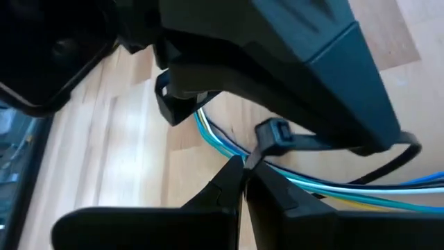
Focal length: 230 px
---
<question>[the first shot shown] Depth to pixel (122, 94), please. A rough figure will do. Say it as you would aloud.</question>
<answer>Thirty-three centimetres</answer>
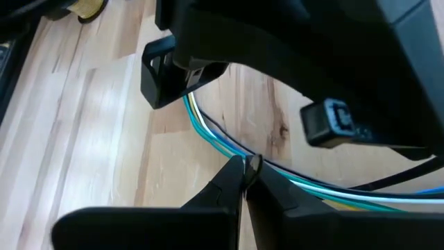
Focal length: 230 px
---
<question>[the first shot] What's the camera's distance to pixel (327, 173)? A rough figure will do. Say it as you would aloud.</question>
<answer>Sixteen centimetres</answer>
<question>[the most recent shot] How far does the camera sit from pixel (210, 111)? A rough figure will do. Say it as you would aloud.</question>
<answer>Twenty centimetres</answer>
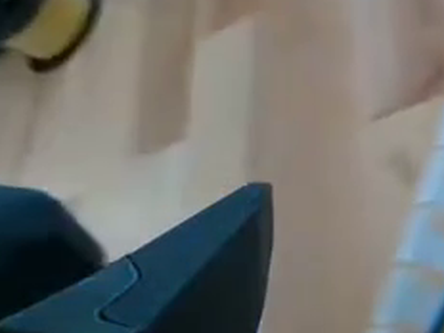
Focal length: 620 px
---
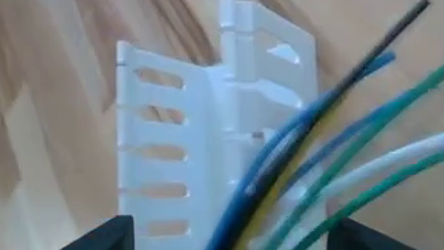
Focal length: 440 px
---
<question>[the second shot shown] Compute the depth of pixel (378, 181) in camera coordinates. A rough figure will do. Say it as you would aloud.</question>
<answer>Fourteen centimetres</answer>
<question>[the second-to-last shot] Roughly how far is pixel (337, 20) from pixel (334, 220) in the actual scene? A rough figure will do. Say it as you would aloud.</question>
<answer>Nine centimetres</answer>
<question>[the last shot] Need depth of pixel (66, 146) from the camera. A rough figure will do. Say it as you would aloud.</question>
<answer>Twenty-five centimetres</answer>
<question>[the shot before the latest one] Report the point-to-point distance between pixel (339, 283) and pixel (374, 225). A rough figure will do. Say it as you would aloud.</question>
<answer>Two centimetres</answer>
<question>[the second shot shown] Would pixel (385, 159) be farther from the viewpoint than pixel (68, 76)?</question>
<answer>Nope</answer>
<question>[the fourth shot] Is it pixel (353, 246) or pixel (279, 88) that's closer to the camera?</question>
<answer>Pixel (353, 246)</answer>
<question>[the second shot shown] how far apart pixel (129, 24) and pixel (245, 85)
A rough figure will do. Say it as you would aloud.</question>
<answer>Twenty-one centimetres</answer>
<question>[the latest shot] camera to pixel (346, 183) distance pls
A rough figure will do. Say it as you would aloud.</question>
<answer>Fourteen centimetres</answer>
